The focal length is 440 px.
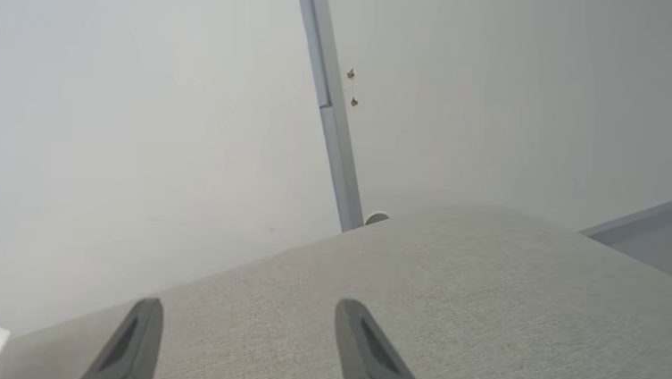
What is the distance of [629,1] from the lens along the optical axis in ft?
2.527

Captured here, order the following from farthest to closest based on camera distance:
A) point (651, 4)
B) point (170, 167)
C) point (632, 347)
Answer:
1. point (651, 4)
2. point (170, 167)
3. point (632, 347)

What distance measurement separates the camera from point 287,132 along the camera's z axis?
58.7 centimetres

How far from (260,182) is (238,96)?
4.60 inches

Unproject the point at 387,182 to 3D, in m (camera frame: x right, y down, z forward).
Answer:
(0.075, -0.009, 0.706)

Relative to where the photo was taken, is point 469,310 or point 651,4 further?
point 651,4

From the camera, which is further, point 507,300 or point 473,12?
point 473,12

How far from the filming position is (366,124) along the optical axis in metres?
0.666

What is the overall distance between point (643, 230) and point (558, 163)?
30.6 cm

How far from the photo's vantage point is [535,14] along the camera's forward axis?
0.717 meters

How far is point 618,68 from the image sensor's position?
0.800m

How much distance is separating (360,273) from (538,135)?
0.526 m

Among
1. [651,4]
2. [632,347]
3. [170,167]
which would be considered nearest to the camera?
[632,347]

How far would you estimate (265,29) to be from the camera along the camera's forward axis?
541 mm

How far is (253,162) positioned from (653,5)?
66.7 cm

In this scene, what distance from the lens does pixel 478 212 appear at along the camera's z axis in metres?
0.465

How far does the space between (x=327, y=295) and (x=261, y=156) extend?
0.283 metres

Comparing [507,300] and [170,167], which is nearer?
[507,300]

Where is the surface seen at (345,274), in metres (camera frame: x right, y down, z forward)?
(0.007, 0.071, 0.373)

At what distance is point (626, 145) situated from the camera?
85.7 centimetres

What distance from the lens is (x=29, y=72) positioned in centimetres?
45.1

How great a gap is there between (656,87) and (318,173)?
1.977 ft

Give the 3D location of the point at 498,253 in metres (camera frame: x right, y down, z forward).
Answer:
(0.127, 0.052, 0.381)
